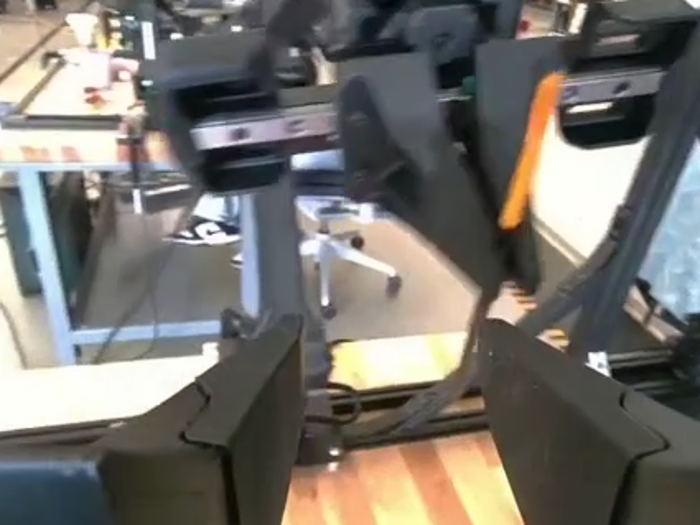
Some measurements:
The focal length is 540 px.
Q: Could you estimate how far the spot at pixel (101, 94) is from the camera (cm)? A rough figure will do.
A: Roughly 160 cm.
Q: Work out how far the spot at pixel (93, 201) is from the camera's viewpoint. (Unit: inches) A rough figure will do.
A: The camera is 94 in from the spot at pixel (93, 201).
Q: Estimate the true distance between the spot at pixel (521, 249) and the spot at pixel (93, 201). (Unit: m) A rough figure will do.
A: Close to 2.57 m.
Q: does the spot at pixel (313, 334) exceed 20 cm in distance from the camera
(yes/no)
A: yes
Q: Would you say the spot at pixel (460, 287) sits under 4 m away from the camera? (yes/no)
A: yes
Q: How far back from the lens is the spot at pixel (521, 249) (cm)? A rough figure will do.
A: The spot at pixel (521, 249) sits about 14 cm away.
